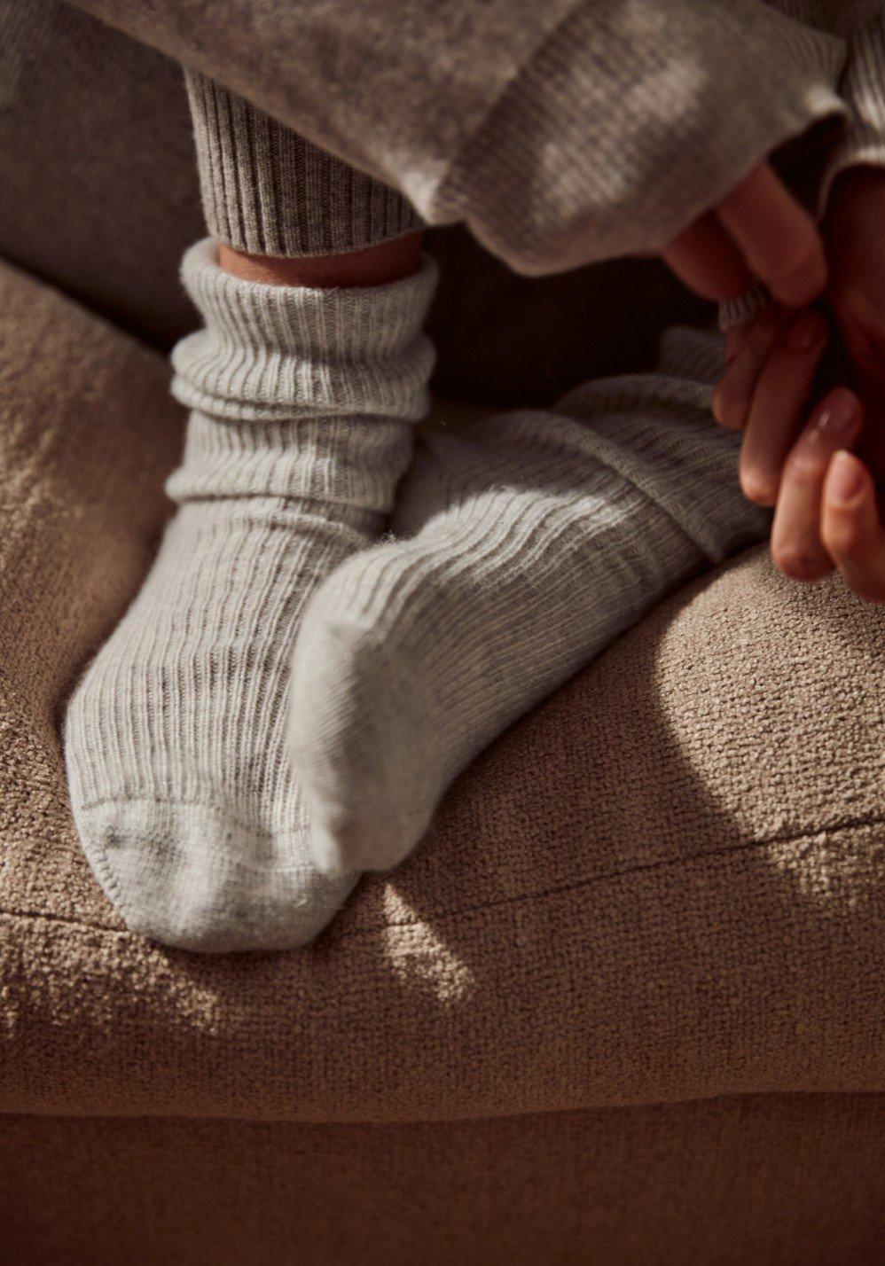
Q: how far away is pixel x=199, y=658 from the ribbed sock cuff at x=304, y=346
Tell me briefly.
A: The distance is about 12.3 cm.
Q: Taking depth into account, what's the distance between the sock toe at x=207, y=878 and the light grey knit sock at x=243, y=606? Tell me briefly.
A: It comes to 10.4 cm.
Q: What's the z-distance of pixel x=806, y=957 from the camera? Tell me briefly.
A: 51.2 cm.
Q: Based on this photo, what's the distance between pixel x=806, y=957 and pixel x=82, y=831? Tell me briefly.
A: Roughly 24.4 cm.
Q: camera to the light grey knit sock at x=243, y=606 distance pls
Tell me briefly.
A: Somewhere near 56.8 cm.
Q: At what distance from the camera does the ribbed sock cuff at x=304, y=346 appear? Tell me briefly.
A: I'd say 58.3 cm.
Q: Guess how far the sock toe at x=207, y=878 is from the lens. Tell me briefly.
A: It's roughly 51.4 cm from the lens.
